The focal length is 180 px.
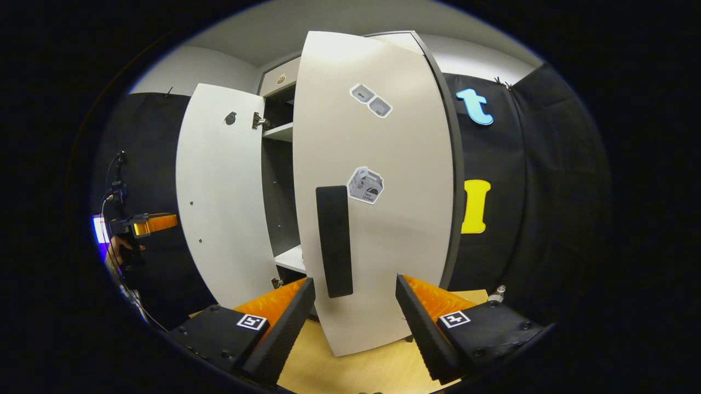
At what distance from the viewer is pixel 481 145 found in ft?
2.222

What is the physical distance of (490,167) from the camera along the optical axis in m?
0.677

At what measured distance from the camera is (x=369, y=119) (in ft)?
0.842

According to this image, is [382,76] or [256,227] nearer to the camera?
[382,76]

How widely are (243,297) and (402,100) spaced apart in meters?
0.662

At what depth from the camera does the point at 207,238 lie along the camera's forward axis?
11.86 inches

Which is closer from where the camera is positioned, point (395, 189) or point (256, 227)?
point (395, 189)

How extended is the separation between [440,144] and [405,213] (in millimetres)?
145

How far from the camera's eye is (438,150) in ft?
0.829

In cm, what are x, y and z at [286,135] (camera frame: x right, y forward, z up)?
(-21.6, 50.6, 24.5)

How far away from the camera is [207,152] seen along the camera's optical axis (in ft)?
0.983

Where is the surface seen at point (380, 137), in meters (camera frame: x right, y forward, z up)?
(0.045, 0.261, 0.116)

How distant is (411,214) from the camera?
0.901ft

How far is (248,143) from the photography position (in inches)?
16.40

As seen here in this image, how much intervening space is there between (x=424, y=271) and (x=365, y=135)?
0.968 ft

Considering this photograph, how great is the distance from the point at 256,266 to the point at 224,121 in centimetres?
47.6

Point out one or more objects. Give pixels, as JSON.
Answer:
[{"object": "long black handle", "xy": [334, 241]}]

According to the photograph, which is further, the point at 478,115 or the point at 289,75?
the point at 478,115
